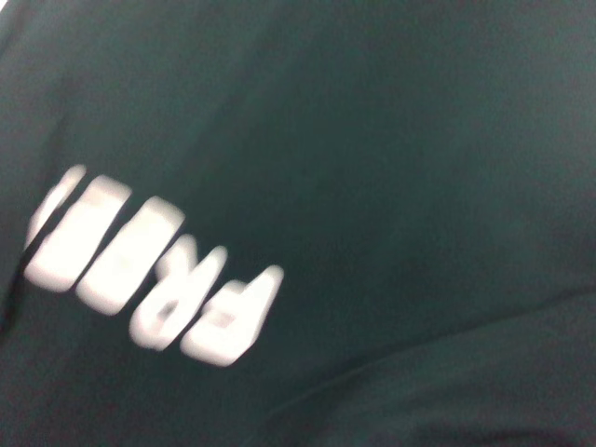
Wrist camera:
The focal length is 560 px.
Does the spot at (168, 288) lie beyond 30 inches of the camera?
no

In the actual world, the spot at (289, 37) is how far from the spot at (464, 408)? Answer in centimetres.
I'd say 25.4 centimetres.

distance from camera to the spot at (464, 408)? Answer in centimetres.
I'd say 26.3 centimetres.

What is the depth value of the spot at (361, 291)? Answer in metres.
It's about 0.296 metres away.

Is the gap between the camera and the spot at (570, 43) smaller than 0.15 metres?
no

